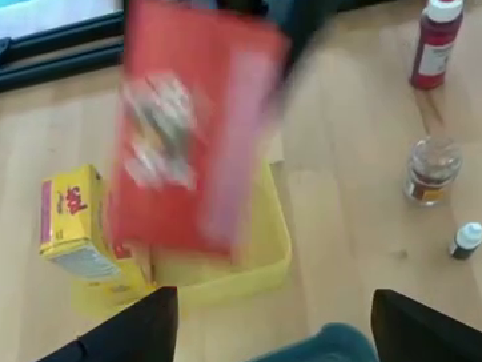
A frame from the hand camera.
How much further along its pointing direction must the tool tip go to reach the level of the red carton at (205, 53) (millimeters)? About 33 millimeters
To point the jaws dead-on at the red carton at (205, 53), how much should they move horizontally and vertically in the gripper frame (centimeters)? Left by 2 centimeters / up by 6 centimeters
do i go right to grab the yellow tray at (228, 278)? No
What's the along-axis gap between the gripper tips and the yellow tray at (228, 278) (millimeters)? About 204 millimeters
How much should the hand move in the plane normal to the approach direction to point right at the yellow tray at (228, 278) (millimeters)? Left by 15 millimeters / down by 92 millimeters
